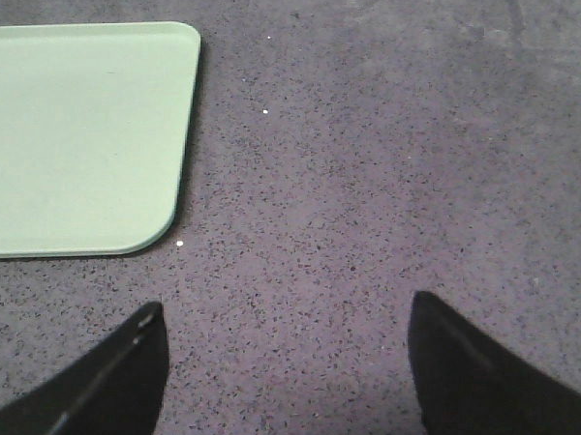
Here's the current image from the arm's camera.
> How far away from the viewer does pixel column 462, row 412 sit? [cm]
8.7
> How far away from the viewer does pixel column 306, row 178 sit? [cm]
35.7
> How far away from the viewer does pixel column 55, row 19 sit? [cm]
49.3
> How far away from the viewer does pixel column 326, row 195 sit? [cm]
34.7
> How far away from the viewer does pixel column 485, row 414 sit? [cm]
7.8
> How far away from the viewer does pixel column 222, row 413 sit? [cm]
26.0
